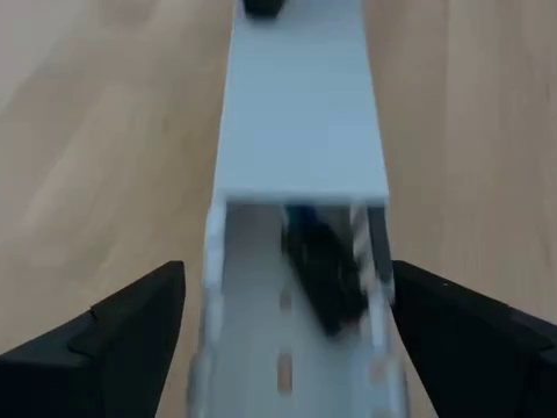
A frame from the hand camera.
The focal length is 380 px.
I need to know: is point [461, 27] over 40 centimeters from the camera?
No.
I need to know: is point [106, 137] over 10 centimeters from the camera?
Yes.
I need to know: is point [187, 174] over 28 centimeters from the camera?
No.
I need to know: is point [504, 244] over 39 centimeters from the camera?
No.
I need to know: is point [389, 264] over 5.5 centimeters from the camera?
Yes.
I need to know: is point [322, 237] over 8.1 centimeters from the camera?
Yes.
